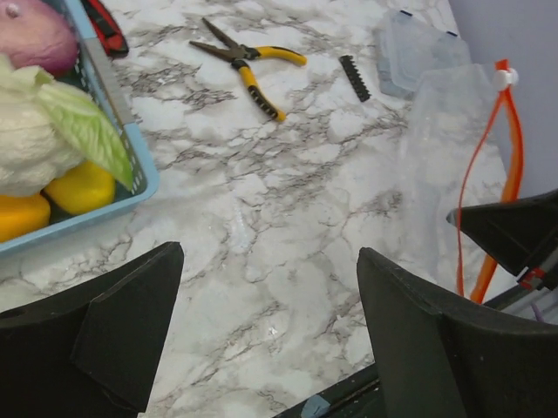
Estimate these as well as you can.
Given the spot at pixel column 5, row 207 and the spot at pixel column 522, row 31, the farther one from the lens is the spot at pixel column 522, row 31.
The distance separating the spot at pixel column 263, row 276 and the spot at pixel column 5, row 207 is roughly 10 in.
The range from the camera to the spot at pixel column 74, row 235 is 13 in.
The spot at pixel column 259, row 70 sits 18 in from the camera.
